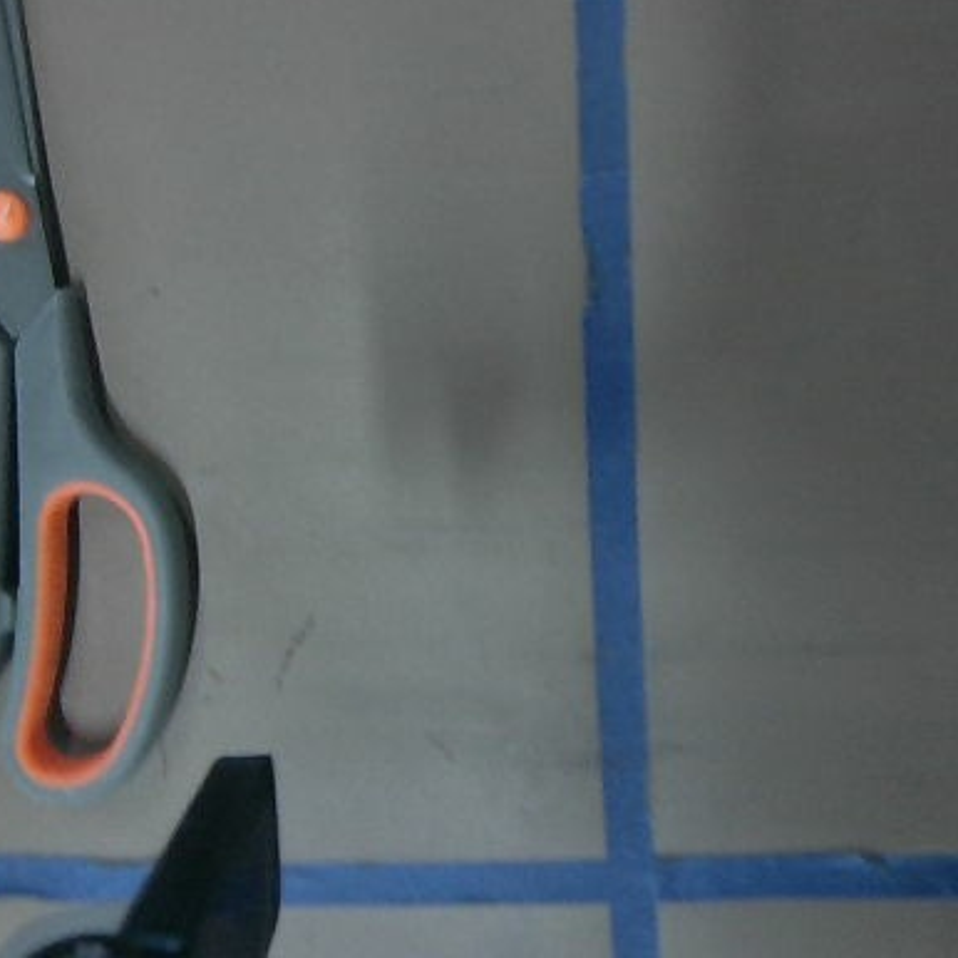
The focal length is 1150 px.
Input: Sideways, where's the scissors compared to the fingertips?
Output: Left: 11.7 centimeters
Input: In the wrist camera's image, what's the vertical gap between the scissors and the gripper's pointing direction?
Output: Up: 3.3 centimeters
Input: Is the gripper going to be short of the scissors even after moving 20 centimeters in the direction it points? Answer yes or no.
Output: No
